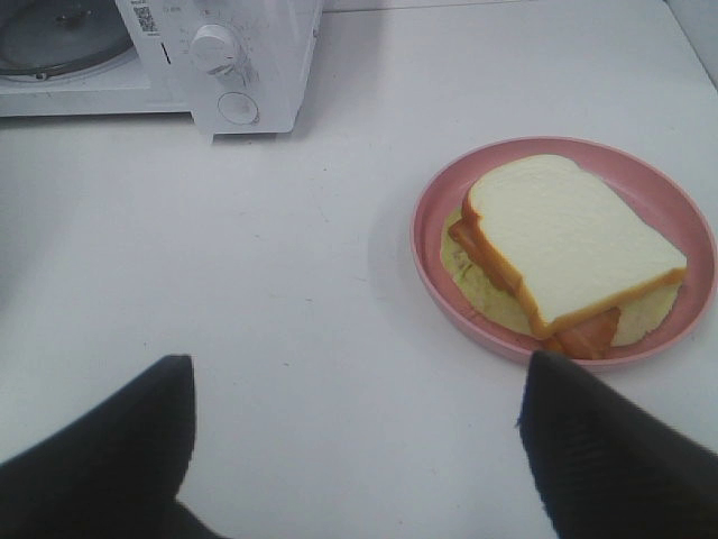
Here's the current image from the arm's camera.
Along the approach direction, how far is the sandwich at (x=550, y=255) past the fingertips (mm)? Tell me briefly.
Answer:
238 mm from the fingertips.
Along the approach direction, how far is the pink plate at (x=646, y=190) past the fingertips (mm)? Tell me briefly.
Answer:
322 mm from the fingertips.
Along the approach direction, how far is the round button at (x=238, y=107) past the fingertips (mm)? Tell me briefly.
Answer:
422 mm from the fingertips.
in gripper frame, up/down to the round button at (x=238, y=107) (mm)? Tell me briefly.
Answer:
Around 11 mm up, I think.
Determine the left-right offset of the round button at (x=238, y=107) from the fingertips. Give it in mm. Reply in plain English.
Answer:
101 mm left to line up with the round button at (x=238, y=107).
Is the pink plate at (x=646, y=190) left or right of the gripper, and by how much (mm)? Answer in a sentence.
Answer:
I'd say 230 mm right.
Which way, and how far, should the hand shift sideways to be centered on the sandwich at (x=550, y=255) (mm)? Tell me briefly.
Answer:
Roughly 130 mm right for the sandwich at (x=550, y=255).
